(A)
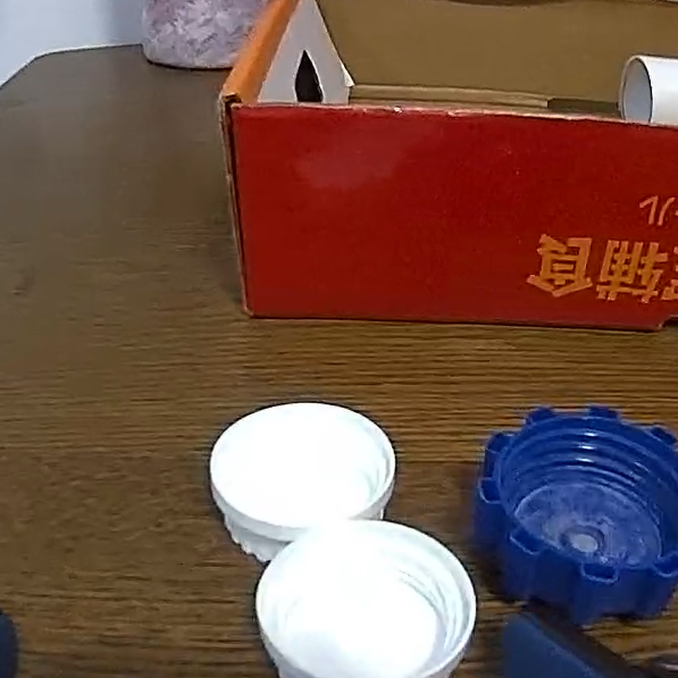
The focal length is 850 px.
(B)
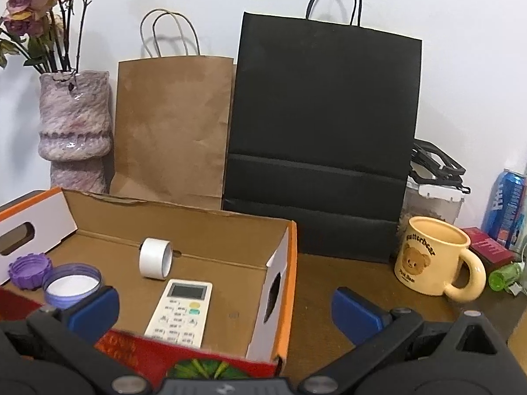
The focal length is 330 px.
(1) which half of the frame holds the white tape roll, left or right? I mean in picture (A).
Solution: Right
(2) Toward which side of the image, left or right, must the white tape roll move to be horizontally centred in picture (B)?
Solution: Right
